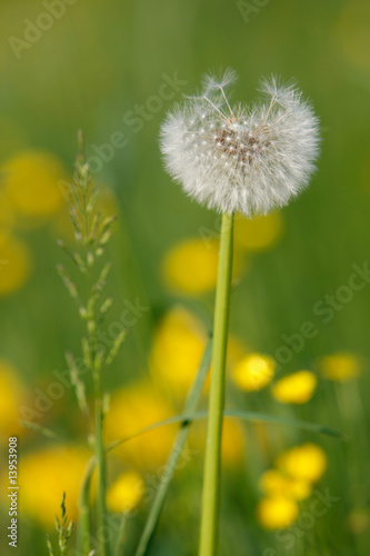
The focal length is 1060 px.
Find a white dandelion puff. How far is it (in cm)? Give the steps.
Pixel: (241, 147)
Edges: (161, 148), (318, 146)
Apparent size = √((318 − 161)² + (148 − 146)²) = 157 px
True size ≈ 4.1 cm
Depth = focal length × true size ÷ apparent size = 1060 × 4.1 ÷ 157 = 27.7 cm
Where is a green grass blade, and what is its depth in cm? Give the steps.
Pixel: (240, 416)
Edges: (109, 447), (342, 434)
Apparent size = √((342 − 109)² + (447 − 434)²) = 233 px
True size ≈ 6.5 cm
Depth = focal length × true size ÷ apparent size = 1060 × 6.5 ÷ 233 = 29.6 cm
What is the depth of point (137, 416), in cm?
44.2
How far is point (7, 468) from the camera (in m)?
0.43
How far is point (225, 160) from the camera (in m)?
0.27
